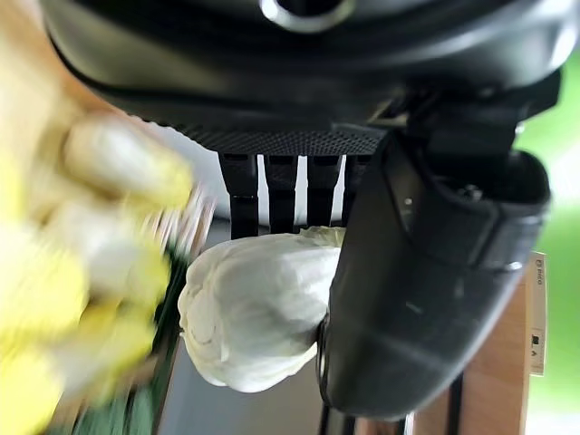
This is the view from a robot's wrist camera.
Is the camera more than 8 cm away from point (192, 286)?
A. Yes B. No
A.
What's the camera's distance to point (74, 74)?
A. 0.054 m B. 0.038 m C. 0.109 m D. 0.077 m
A.
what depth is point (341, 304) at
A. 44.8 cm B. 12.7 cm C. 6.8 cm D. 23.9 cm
C.
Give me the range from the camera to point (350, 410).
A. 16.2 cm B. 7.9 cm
B.
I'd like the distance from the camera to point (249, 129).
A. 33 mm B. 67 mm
B.
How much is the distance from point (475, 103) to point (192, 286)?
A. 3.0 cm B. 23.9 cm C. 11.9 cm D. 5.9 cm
C.
